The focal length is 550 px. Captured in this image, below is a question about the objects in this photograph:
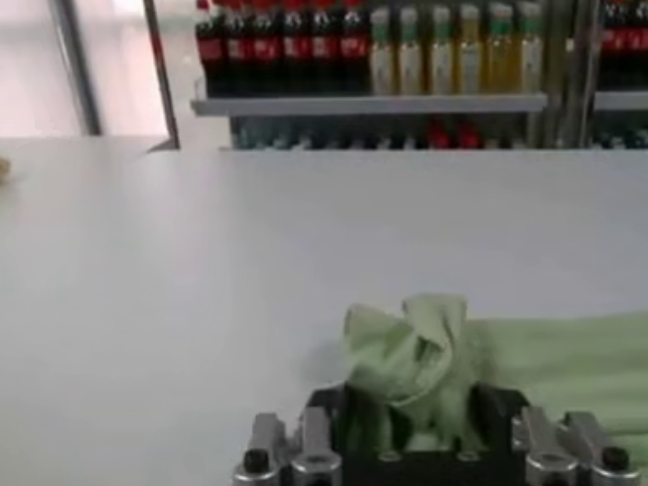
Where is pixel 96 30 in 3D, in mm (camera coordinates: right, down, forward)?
(-833, -784, 2153)

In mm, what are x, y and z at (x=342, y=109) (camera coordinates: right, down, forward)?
(50, -332, 1381)

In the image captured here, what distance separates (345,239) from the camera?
400 millimetres

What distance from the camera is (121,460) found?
0.723ft

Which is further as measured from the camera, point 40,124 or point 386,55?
point 40,124

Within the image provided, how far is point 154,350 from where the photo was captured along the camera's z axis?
290 mm

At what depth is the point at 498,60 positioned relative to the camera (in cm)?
129.9

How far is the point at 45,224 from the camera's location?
1.530 feet

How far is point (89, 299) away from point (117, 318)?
0.037 meters

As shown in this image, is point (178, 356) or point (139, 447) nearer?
point (139, 447)

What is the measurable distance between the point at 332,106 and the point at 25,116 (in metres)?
1.494

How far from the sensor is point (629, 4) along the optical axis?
1.208 metres

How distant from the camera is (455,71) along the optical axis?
132.6 cm

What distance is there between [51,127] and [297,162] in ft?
6.590

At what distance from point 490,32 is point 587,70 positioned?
0.870 feet

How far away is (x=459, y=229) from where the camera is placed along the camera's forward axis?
1.316 feet

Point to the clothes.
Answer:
[417,355]

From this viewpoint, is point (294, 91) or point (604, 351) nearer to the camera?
point (604, 351)
